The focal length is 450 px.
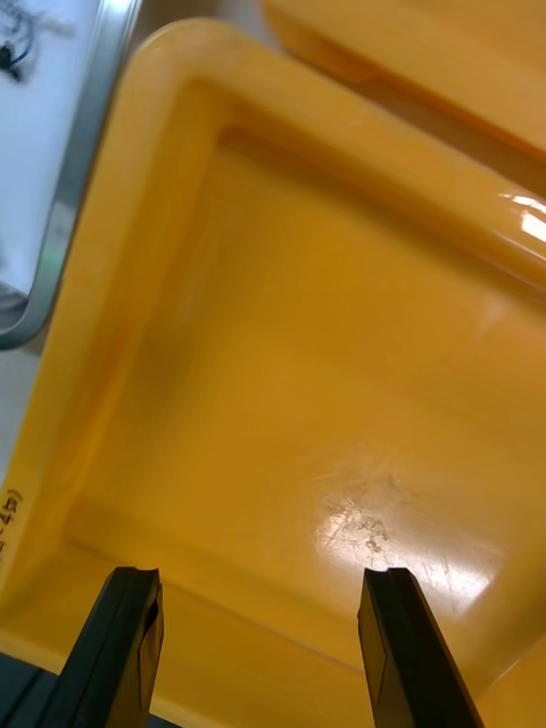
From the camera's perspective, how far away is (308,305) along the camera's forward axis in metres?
0.218

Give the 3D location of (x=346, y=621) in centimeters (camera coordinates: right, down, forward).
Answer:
(5.4, 16.8, 29.1)

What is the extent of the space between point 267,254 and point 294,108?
0.084 metres

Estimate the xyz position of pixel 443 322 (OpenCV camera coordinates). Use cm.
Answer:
(8.6, -2.0, 21.4)

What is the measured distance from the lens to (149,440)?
25.6 centimetres

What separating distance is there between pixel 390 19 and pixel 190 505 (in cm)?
24.6

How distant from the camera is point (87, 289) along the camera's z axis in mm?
160

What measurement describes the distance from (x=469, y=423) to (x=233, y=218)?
0.157 metres

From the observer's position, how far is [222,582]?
28.9cm

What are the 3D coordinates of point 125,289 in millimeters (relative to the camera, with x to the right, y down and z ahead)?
(-56, -30, 181)

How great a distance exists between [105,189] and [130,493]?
7.33 inches

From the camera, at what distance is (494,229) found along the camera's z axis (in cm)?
13.8

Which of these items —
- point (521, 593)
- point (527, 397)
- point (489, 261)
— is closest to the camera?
point (489, 261)

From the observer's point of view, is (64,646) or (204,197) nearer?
(204,197)

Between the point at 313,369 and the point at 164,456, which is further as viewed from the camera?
the point at 164,456

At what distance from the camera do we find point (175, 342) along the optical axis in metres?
0.232

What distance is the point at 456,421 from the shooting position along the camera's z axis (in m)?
0.232

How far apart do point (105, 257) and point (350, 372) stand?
0.426 ft

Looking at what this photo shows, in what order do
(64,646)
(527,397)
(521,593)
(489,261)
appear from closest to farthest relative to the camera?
(489,261), (527,397), (64,646), (521,593)

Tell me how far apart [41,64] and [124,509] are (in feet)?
0.769

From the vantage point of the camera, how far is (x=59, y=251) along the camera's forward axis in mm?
194

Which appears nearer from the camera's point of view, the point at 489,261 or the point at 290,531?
the point at 489,261

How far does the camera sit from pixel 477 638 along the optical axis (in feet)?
0.934
